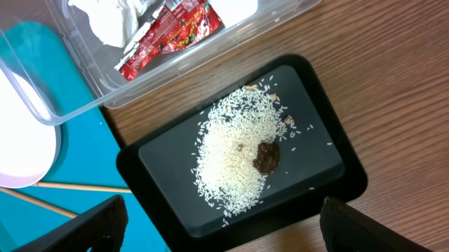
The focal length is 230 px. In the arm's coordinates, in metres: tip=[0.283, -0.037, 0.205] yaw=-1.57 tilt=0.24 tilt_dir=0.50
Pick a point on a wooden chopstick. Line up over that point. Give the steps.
Wooden chopstick: at (24, 197)
Where the gripper would land: (242, 117)
Offset right in the image: about -0.360 m
Offset up in the image: about -0.144 m
Image right, in the arm's axes = (cos(yaw), sin(yaw)) = (cos(-1.57), sin(-1.57)) = (0.001, -1.000)
Image up, in the arm's axes = (-sin(yaw), cos(yaw)) = (1.000, 0.001)
Move = offset right * image right + offset up * image up = -0.360 * (0.001, -1.000) + (-0.144) * (1.000, 0.001) = (-0.144, 0.360) m
Goal = tip + move = (0.283, -0.037) + (-0.144, 0.360) = (0.139, 0.323) m
Distance to move = sqrt((-0.144)^2 + 0.360^2) = 0.388 m
Lined up before moving (within 0.02 m)? 0.388 >= 0.02, so no
